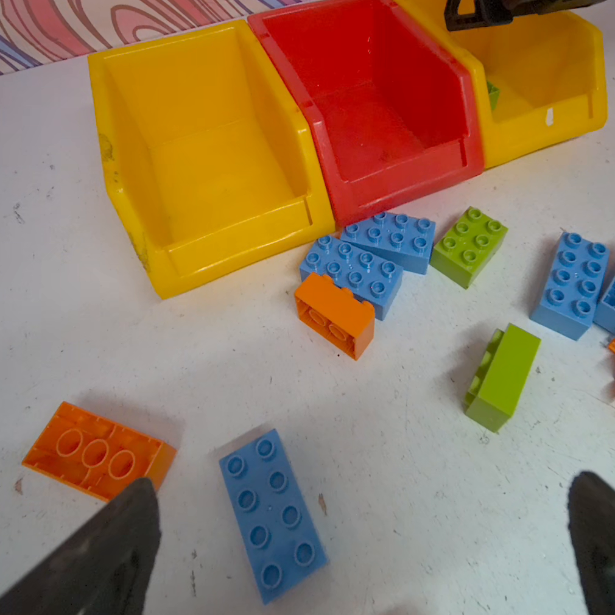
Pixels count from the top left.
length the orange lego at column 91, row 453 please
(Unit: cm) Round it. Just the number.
7

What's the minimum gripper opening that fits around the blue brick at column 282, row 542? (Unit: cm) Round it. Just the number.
3

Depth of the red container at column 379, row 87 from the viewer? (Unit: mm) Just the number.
400

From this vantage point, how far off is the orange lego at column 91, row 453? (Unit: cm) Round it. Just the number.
21

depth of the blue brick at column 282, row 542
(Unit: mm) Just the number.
190

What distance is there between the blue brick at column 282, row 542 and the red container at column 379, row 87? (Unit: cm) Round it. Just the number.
36

